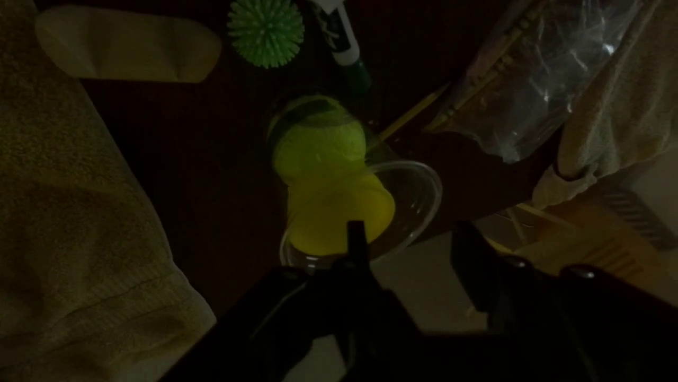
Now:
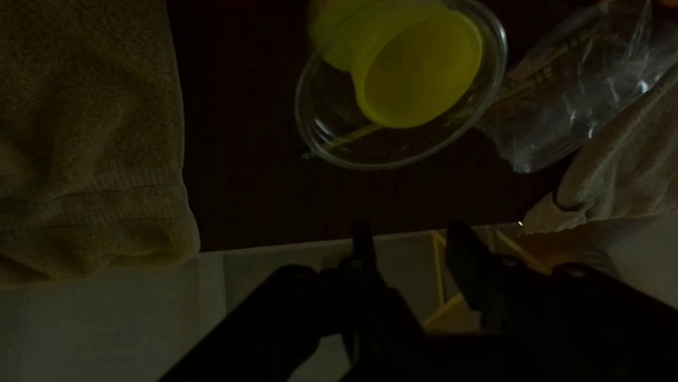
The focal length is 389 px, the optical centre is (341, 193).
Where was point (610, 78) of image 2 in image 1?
[572, 50]
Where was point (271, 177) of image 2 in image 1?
[264, 236]
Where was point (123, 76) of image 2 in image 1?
[83, 195]
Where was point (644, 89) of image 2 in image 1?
[610, 51]
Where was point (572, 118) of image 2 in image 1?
[546, 98]
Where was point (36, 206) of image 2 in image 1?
[42, 334]
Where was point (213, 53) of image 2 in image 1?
[165, 146]
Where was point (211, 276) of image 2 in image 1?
hidden
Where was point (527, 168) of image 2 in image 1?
[517, 157]
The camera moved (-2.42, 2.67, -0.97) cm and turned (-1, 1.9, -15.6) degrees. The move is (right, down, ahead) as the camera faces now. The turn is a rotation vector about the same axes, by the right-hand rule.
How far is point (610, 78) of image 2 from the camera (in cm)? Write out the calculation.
In image 1: (572, 50)
Lens distortion: small
Corrected for the turn = (572, 50) rotated by (1, -1.9, 15.6) degrees = (586, 110)
Shift in y = 110 - 78 = 32 px
Pixels from centre = 110 - 193 = -83 px
Depth = (focal length · move down - pixels from centre · move ahead) / shift = (389 · 2.67 - (-83) · (-0.97)) / 32 = (1038.63 - 80.51) / 32 = 958.12 / 32 = 29.9 cm
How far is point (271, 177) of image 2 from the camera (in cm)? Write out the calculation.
In image 1: (264, 236)
Lens distortion: small
Corrected for the turn = (264, 236) rotated by (1, -1.9, 15.6) degrees = (243, 205)
Shift in x = 243 - 271 = -28 px
Pixels from centre = 243 - 341 = -98 px
Depth = (focal length · move right - pixels from centre · move ahead) / shift = (389 · (-2.42) - (-98) · (-0.97)) / (-28) = (-941.38 - 95.06) / (-28) = -1036.44 / (-28) = 37.0 cm
